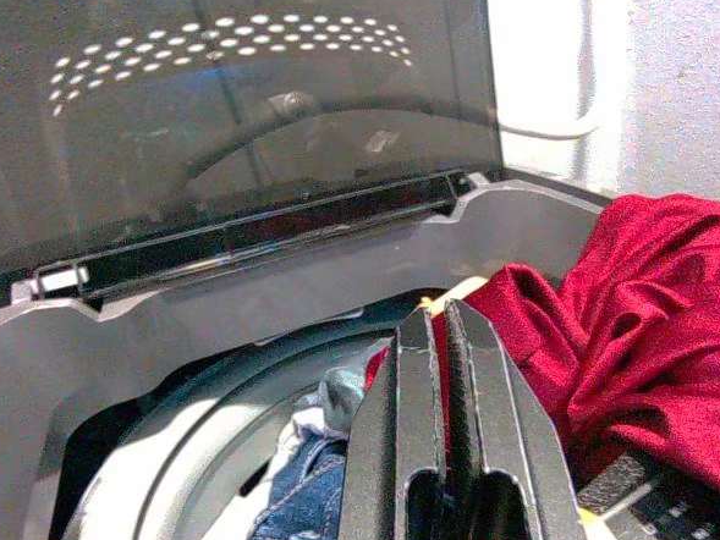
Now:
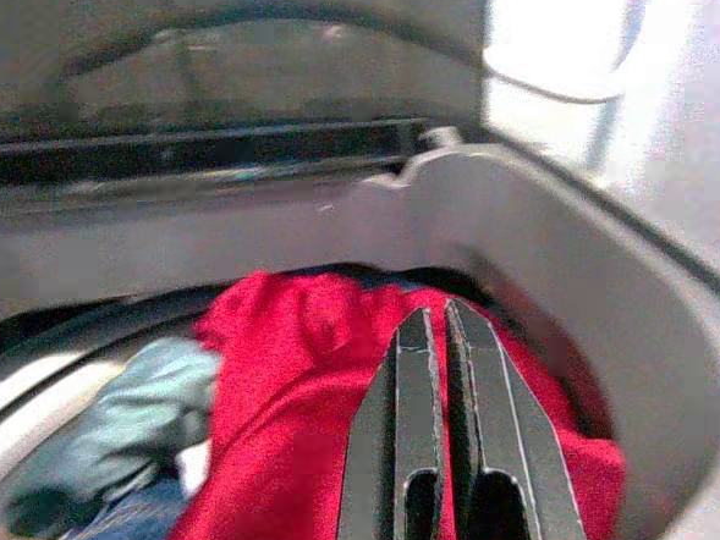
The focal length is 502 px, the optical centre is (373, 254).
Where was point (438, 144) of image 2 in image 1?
[473, 186]
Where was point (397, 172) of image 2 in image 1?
[448, 212]
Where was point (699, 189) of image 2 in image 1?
[670, 194]
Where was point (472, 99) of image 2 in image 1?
[490, 149]
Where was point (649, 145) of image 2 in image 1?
[620, 165]
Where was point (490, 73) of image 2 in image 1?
[500, 128]
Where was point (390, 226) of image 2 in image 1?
[448, 255]
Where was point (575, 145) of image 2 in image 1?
[560, 175]
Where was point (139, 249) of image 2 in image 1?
[262, 303]
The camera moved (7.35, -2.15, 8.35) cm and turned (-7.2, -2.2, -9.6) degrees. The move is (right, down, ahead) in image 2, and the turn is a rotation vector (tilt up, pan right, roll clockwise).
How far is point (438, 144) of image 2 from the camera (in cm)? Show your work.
In image 1: (473, 186)
Lens distortion: small
Corrected for the turn = (473, 186) rotated by (7.2, 2.2, 9.6) degrees = (511, 140)
Disparity in x = 511 - 438 = 73 px
Pixels from centre = 511 - 373 = 138 px
Depth = (focal length · move right - pixels from centre · move ahead) / disparity = (502 · 7.35 - 138 · 8.35) / 73 = (3689.7 - 1152.3) / 73 = 2537.4 / 73 = 34.8 cm
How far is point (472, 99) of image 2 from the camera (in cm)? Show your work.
In image 1: (490, 149)
Lens distortion: small
Corrected for the turn = (490, 149) rotated by (7.2, 2.2, 9.6) degrees = (537, 104)
Disparity in x = 537 - 472 = 65 px
Pixels from centre = 537 - 373 = 164 px
Depth = (focal length · move right - pixels from centre · move ahead) / disparity = (502 · 7.35 - 164 · 8.35) / 65 = (3689.7 - 1369.4) / 65 = 2320.3 / 65 = 35.7 cm
